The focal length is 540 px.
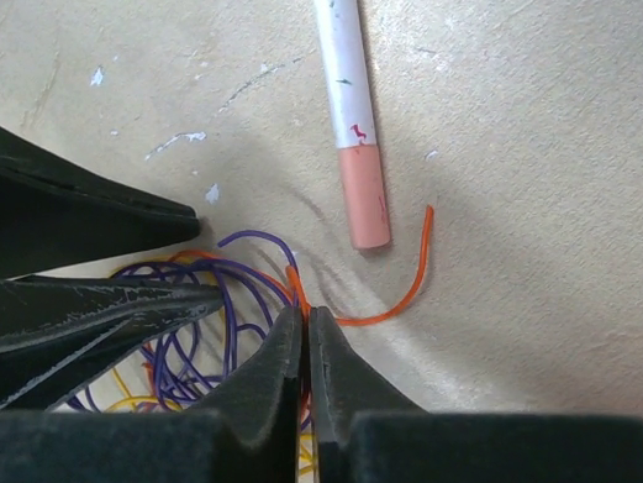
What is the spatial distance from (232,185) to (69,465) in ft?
0.541

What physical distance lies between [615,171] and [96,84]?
0.187 m

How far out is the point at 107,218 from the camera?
6.59 inches

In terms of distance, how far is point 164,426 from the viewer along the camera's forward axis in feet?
0.108

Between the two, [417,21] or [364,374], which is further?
[417,21]

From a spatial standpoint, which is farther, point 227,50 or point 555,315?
point 227,50

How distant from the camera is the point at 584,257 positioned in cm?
14.4

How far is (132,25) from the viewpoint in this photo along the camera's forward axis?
202mm

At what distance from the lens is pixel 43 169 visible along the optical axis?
14.8 centimetres

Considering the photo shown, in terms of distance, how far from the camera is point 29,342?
0.121 metres

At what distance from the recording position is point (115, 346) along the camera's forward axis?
0.559 feet

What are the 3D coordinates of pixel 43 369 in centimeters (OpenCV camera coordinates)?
(-7.8, 3.6, 14.6)

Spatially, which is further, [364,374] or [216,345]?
[216,345]

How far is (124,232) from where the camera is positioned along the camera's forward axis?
17.8cm

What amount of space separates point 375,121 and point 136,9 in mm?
105

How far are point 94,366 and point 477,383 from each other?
12.1cm

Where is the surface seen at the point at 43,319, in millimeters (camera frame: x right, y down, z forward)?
(-66, 19, 126)
